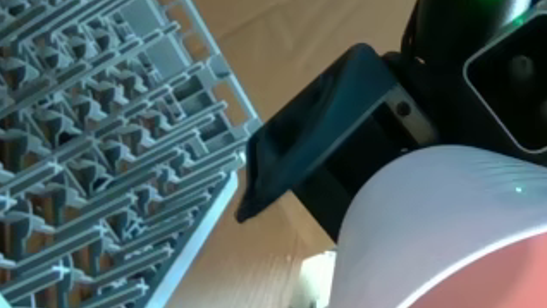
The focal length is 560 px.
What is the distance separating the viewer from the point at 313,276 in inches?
38.46

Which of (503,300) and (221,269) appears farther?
(221,269)

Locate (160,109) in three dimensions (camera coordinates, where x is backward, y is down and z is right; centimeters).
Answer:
(-71.4, -5.5, -13.8)

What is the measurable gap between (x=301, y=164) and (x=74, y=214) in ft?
1.299

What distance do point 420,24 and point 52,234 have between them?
13.79 inches

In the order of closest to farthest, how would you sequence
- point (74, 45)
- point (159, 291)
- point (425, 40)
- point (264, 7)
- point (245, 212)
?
point (245, 212)
point (425, 40)
point (159, 291)
point (74, 45)
point (264, 7)

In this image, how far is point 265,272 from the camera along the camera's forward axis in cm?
81.7

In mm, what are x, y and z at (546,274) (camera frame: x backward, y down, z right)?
(-119, 27, 61)

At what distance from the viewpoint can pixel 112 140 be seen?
58.6 cm

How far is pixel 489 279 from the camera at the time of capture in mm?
126

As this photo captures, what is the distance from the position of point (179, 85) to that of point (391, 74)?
1.876ft

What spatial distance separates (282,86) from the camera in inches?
35.39

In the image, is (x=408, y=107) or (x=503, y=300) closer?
(x=503, y=300)

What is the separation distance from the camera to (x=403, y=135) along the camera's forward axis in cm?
22.3

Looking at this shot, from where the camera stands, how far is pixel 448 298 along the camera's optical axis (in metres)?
0.130

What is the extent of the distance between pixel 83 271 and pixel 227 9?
1.680 ft

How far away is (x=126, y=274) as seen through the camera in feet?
1.671

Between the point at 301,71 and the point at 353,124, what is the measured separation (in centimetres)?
71.6

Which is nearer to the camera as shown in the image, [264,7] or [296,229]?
[264,7]

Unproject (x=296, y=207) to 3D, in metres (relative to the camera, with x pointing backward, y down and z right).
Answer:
(-0.984, 0.094, 0.043)

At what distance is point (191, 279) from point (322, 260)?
1.486ft

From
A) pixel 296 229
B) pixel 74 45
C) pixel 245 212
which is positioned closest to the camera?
pixel 245 212

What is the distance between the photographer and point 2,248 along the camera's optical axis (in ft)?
1.423
